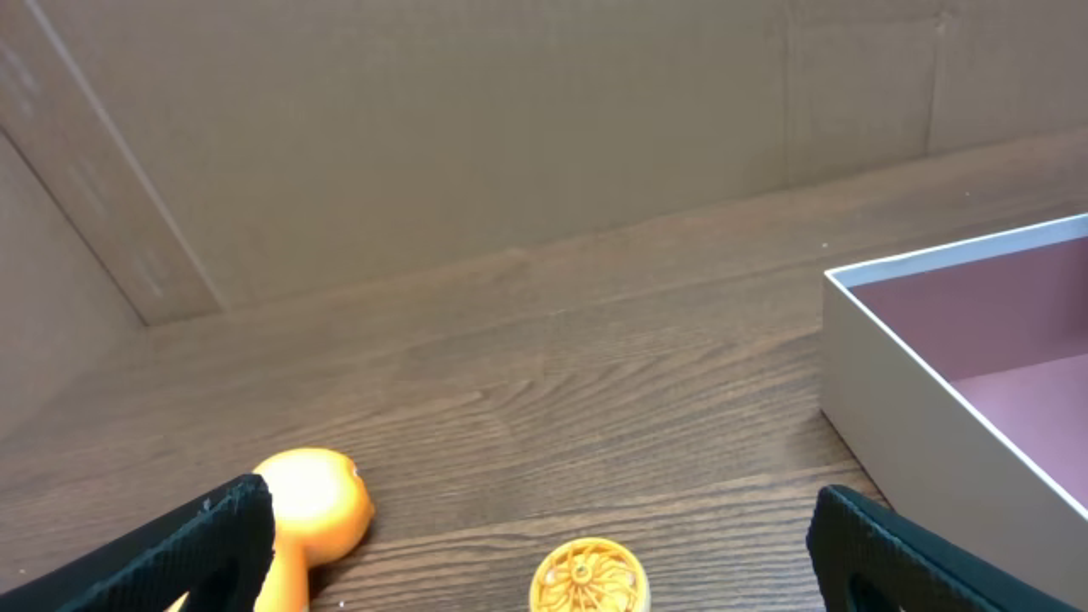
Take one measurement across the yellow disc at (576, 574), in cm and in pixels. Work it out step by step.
True size ~ 4.8 cm
Endpoints: (534, 574), (645, 574)
Size in the image = 645 - 534 = 111 px
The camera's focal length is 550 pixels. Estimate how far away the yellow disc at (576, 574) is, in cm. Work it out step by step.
Depth = focal length * true size / size in the image = 550 * 4.8 / 111 = 23.8 cm
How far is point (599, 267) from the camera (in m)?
0.530
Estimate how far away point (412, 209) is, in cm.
59.1
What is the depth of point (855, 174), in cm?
58.3
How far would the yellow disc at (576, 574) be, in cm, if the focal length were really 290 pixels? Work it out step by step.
Depth = focal length * true size / size in the image = 290 * 4.8 / 111 = 12.5 cm
